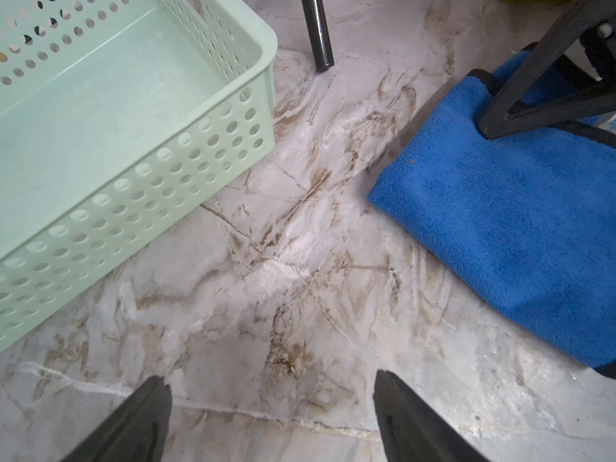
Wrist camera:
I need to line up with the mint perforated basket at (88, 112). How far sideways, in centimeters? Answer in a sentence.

Centering the tool tip on the mint perforated basket at (88, 112) calls for a sideways translation of 18.5 cm left.

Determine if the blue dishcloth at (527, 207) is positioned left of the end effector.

no

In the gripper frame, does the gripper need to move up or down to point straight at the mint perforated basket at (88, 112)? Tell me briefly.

The gripper should go up.

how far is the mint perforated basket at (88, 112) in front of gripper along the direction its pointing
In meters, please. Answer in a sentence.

The axial distance from the jaws to the mint perforated basket at (88, 112) is 0.221 m.

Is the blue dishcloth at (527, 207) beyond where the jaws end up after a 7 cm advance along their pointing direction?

yes

